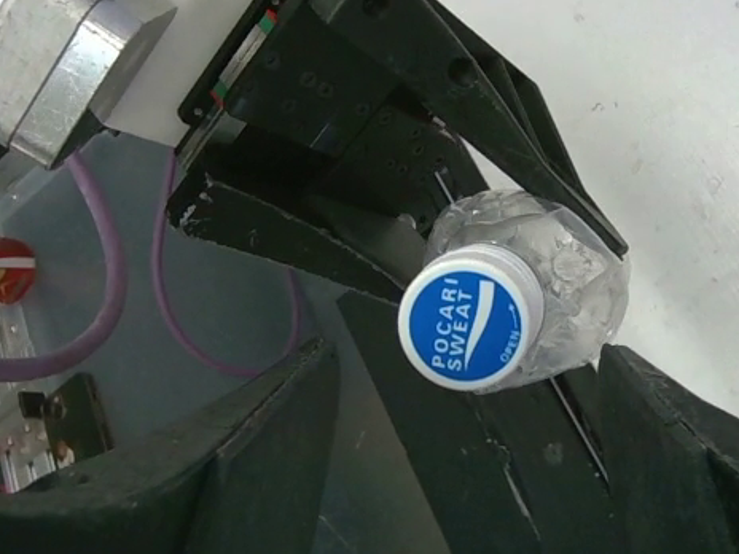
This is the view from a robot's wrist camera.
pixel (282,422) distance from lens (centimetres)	10.6
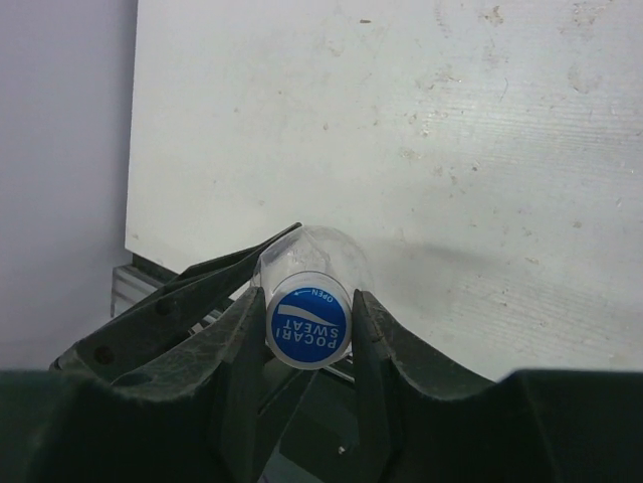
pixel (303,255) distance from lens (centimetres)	18.4
